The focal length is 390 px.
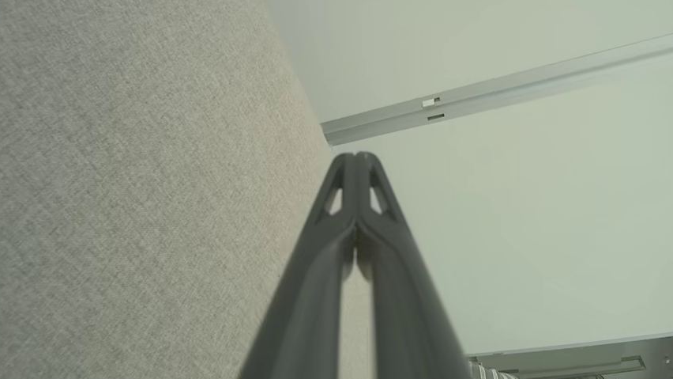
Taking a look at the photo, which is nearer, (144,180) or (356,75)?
(144,180)

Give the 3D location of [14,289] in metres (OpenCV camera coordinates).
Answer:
(-0.105, 0.033, 0.129)

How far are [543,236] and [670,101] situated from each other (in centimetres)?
37.8

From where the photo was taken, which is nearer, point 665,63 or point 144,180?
point 144,180

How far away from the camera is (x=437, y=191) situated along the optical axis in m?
0.87

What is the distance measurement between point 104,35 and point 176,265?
113 mm

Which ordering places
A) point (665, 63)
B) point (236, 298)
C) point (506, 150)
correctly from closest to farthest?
1. point (236, 298)
2. point (665, 63)
3. point (506, 150)

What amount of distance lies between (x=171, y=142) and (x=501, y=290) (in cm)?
102.6

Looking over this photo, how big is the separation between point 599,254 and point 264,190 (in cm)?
91.3

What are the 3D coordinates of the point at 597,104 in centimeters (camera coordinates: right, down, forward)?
(46.5, -14.9, 66.3)

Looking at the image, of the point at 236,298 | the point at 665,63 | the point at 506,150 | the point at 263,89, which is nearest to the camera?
the point at 236,298

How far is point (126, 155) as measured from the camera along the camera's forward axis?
174mm

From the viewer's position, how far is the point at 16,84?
0.13 metres

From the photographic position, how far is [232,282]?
0.752 feet

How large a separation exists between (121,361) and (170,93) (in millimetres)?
127

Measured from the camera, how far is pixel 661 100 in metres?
0.64

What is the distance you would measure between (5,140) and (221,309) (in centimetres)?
12.9

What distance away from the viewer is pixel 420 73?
68.7 cm

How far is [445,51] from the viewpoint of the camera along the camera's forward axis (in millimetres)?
648

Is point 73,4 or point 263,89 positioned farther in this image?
point 263,89

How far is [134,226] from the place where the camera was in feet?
0.57

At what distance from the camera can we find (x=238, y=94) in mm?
271

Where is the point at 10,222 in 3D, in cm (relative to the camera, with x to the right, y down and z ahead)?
(-10.8, 1.1, 12.9)
